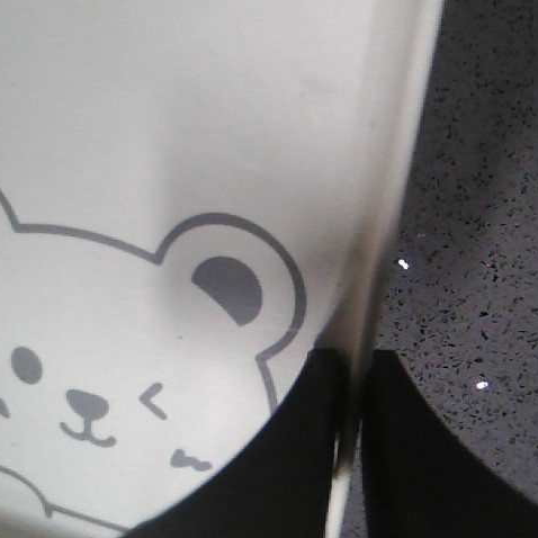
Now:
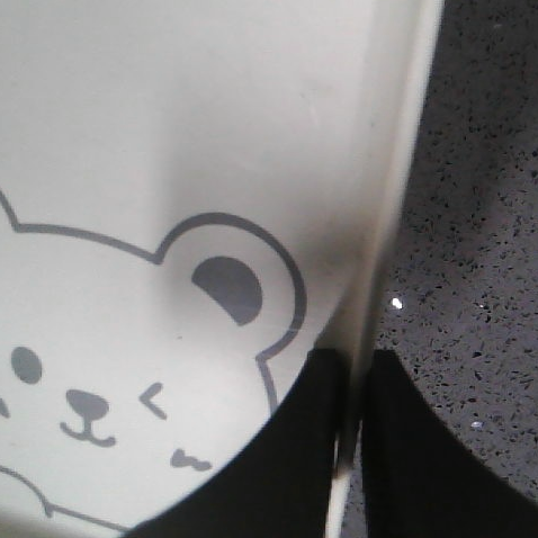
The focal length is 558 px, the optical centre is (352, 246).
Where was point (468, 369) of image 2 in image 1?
[475, 329]
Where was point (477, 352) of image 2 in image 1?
[484, 312]
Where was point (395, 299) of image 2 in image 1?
[401, 260]
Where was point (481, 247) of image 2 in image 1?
[488, 205]
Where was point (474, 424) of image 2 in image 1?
[480, 385]
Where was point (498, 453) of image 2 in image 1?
[504, 413]
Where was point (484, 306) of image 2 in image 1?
[491, 265]
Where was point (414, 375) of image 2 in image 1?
[420, 336]
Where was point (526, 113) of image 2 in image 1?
[533, 67]
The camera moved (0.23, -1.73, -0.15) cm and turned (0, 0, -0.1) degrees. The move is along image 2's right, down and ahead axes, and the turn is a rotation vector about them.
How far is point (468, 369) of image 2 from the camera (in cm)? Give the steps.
Same point in image 1: (475, 329)
Lens distortion: small
With the camera's turn undone = (475, 329) rotated by (0, 0, 0.1) degrees = (475, 329)
Shift in y = 329 − 369 = -40 px
Pixels from centre = 329 − 246 = 83 px
Depth = (focal length × move down − pixels from centre × move ahead) / shift = (558 × (-1.73) − 83 × (-0.15)) / (-40) = (-965.34 − (-12.45)) / (-40) = -952.89 / (-40) = 23.8 cm
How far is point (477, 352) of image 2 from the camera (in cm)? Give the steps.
Same point in image 1: (484, 312)
Lens distortion: small
With the camera's turn undone = (484, 312) rotated by (0, 0, 0.1) degrees = (484, 312)
Shift in y = 312 − 352 = -40 px
Pixels from centre = 312 − 246 = 66 px
Depth = (focal length × move down − pixels from centre × move ahead) / shift = (558 × (-1.73) − 66 × (-0.15)) / (-40) = (-965.34 − (-9.9)) / (-40) = -955.44 / (-40) = 23.9 cm
